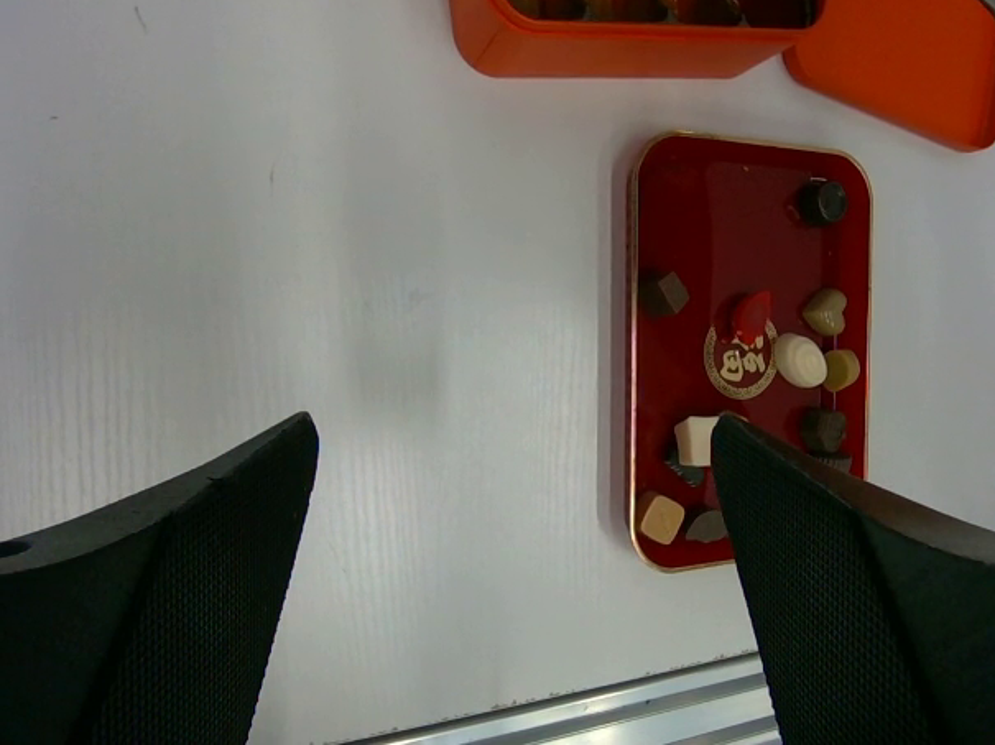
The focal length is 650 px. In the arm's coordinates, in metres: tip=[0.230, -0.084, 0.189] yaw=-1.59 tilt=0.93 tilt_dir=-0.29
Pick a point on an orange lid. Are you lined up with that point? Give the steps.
Orange lid: at (905, 46)
Going straight down, the gripper lands at: (393, 392)
Error right in the picture ~ 0.331 m
Error up in the picture ~ 0.221 m
Picture right, in the arm's axes = (cos(yaw), sin(yaw)) = (cos(-1.59), sin(-1.59)) = (-0.019, -1.000)
Picture up, in the arm's axes = (-sin(yaw), cos(yaw)) = (1.000, -0.019)
Move = error right * picture right + error up * picture up = 0.331 * (-0.019, -1.000) + 0.221 * (1.000, -0.019) = (0.215, -0.335) m
Target = tip + move = (0.230, -0.084) + (0.215, -0.335) = (0.445, -0.419) m
Distance to move = sqrt(0.215**2 + (-0.335)**2) = 0.398 m
Lined up (within 0.02 m)? 0.398 >= 0.02, so no
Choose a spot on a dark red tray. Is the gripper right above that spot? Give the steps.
Dark red tray: at (714, 219)
Going straight down, the gripper lands at: (393, 392)
Error right in the picture ~ 0.183 m
Error up in the picture ~ 0.097 m
Picture right, in the arm's axes = (cos(yaw), sin(yaw)) = (cos(-1.59), sin(-1.59)) = (-0.019, -1.000)
Picture up, in the arm's axes = (-sin(yaw), cos(yaw)) = (1.000, -0.019)
Move = error right * picture right + error up * picture up = 0.183 * (-0.019, -1.000) + 0.097 * (1.000, -0.019) = (0.094, -0.185) m
Target = tip + move = (0.230, -0.084) + (0.094, -0.185) = (0.324, -0.269) m
Distance to move = sqrt(0.094**2 + (-0.185)**2) = 0.208 m
Lined up (within 0.02 m)? 0.208 >= 0.02, so no
